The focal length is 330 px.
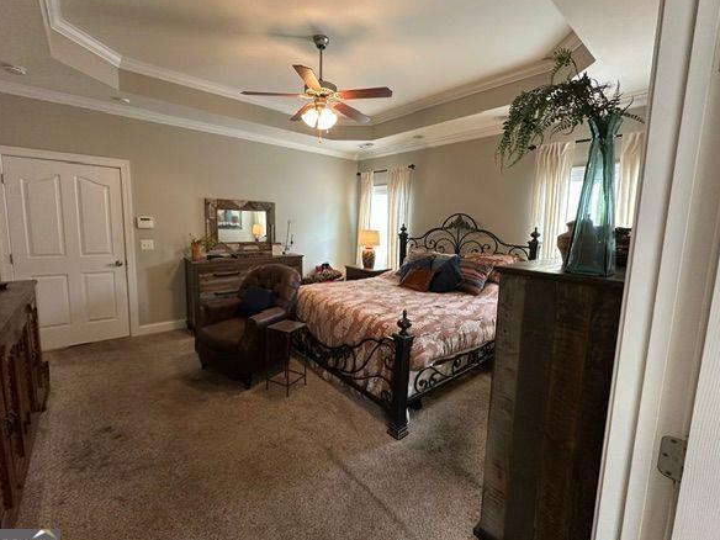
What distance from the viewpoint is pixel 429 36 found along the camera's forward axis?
2.60 metres

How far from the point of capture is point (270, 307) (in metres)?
3.25

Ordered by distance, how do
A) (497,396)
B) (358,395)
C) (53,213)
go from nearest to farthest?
(497,396), (358,395), (53,213)

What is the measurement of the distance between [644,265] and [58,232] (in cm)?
480

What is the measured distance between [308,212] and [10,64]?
345 centimetres

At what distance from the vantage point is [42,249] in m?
3.52

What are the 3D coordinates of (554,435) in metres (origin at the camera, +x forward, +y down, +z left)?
(1.21, 0.60, -0.71)

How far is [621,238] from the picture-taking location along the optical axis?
138 cm

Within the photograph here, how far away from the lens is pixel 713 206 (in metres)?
0.58

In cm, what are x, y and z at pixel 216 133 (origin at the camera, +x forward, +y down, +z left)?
(438, -181, 189)

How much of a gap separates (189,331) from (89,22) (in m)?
3.23

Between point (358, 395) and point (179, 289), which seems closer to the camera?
point (358, 395)

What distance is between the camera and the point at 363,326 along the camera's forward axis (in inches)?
105

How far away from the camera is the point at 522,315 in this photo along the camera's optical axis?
1.31 metres

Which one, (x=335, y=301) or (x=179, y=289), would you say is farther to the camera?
(x=179, y=289)

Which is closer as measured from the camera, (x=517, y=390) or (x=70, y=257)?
(x=517, y=390)

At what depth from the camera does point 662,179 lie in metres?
0.64

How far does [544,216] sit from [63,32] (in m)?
4.69

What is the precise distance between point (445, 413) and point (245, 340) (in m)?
1.70

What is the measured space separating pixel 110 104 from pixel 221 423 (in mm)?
3585

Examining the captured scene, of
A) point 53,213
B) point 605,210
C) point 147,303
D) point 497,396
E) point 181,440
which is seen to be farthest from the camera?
point 147,303

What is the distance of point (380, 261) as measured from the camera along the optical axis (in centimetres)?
569

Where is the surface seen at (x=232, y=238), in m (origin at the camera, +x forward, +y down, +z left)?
(4.67, -0.45, 1.78)
